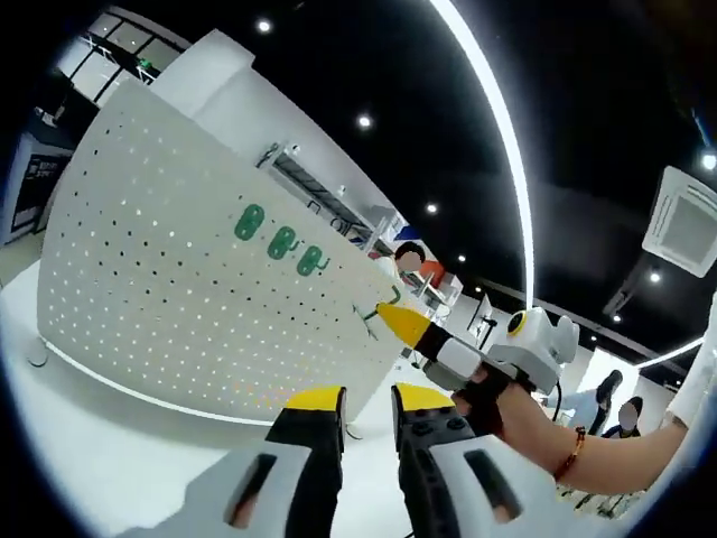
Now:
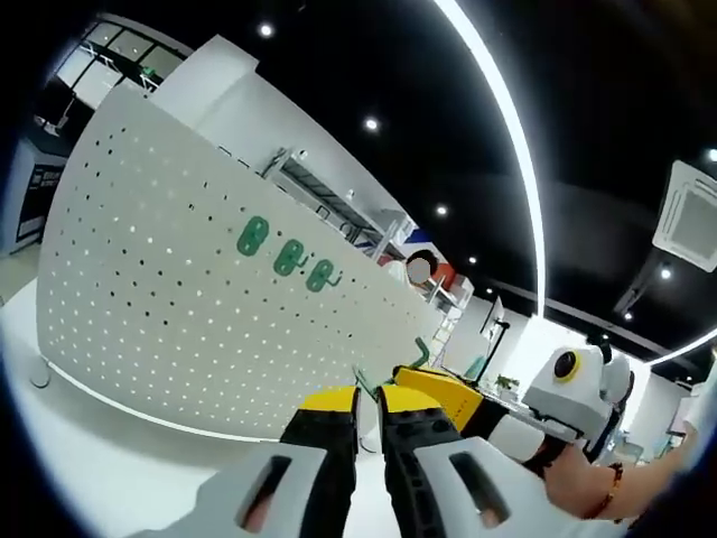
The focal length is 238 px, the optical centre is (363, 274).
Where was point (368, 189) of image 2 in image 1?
[358, 186]
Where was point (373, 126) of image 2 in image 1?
[366, 123]
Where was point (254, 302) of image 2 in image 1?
[248, 283]
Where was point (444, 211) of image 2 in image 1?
[434, 209]
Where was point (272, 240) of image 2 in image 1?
[267, 226]
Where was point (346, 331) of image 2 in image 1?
[333, 315]
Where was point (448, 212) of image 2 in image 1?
[438, 210]
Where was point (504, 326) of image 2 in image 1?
[491, 324]
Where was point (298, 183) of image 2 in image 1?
[290, 178]
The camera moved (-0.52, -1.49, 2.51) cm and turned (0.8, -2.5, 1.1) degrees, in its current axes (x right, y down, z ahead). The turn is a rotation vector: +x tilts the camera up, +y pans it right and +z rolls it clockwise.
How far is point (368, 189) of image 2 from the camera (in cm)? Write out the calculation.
In image 1: (358, 186)
Lens distortion: small
With the camera's turn undone = (358, 186) rotated by (-0.8, 2.5, -1.1) degrees = (367, 190)
Parallax in x = 367 - 368 = -1 px, too small to triangulate
Depth by eye ≈ 321.6 cm
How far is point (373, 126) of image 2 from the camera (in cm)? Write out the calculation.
In image 1: (366, 123)
Lens distortion: too large to triangulate
Depth by eye ≈ 218.4 cm
